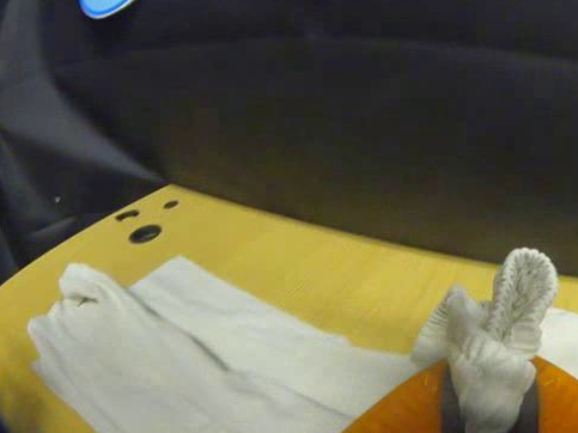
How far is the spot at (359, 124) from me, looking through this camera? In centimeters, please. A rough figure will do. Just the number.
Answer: 36
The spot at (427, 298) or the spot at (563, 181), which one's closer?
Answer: spot at (563, 181)
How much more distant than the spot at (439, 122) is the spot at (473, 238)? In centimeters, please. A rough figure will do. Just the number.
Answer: 6
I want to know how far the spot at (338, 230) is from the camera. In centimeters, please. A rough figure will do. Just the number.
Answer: 48
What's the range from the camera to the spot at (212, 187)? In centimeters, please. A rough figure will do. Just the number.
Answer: 60
